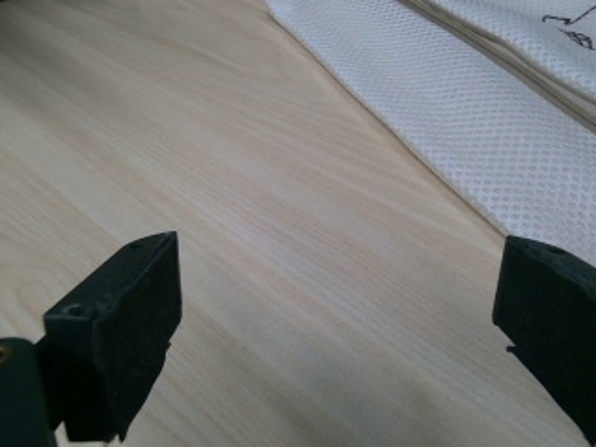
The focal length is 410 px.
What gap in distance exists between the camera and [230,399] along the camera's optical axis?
125 millimetres

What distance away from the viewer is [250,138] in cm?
19.7

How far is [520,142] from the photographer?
0.17 meters

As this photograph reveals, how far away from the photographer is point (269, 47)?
0.25 meters

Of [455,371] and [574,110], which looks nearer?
[455,371]

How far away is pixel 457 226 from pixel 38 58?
26.3 centimetres

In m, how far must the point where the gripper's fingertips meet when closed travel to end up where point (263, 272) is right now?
0.05

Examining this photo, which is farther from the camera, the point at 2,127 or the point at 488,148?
the point at 2,127

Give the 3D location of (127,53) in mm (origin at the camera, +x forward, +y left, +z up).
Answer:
(249, 106, 106)

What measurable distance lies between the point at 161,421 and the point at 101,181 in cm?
11.1

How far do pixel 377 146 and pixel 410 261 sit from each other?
65 mm

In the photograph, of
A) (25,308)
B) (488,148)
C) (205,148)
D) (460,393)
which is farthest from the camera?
(205,148)

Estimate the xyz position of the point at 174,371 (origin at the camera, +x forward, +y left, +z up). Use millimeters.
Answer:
(130, 40, -48)

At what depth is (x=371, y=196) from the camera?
173 millimetres

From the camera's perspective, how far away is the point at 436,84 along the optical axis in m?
0.20

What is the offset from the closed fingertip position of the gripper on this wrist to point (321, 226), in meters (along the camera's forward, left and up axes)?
(0.052, -0.001, 0.005)

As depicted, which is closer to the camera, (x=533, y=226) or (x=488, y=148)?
(x=533, y=226)

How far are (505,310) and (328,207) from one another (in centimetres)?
9.0

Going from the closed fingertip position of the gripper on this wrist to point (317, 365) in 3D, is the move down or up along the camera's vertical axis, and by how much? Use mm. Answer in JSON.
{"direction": "down", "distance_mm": 39}

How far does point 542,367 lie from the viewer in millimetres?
79

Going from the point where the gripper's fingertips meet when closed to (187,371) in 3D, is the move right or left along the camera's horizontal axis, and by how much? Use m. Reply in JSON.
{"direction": "left", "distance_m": 0.044}

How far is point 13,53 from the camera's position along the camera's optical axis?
254mm

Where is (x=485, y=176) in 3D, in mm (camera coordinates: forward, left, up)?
(167, -77, 20)

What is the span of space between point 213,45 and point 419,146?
5.86 inches

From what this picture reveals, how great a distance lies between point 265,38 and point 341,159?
0.12 meters

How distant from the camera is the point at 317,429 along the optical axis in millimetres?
119

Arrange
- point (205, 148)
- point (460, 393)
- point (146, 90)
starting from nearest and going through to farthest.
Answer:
point (460, 393) < point (205, 148) < point (146, 90)
